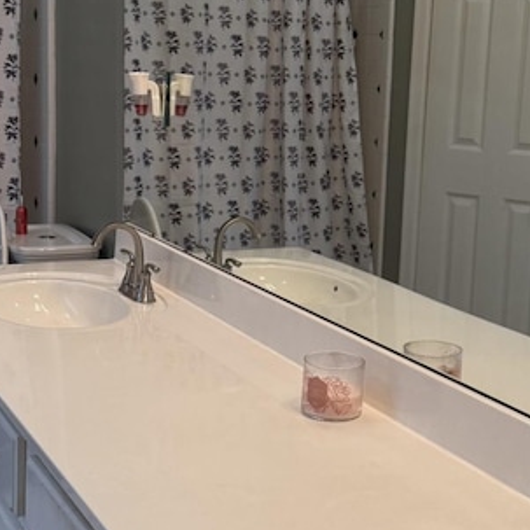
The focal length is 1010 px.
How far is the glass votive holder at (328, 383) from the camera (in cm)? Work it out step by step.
Edge pixels: (332, 352), (332, 422)
True size ~ 11.2 cm
Size in pixels = 422 - 352 = 70 px
Depth = focal length * true size / size in pixels = 1010 * 11.2 / 70 = 161.6 cm
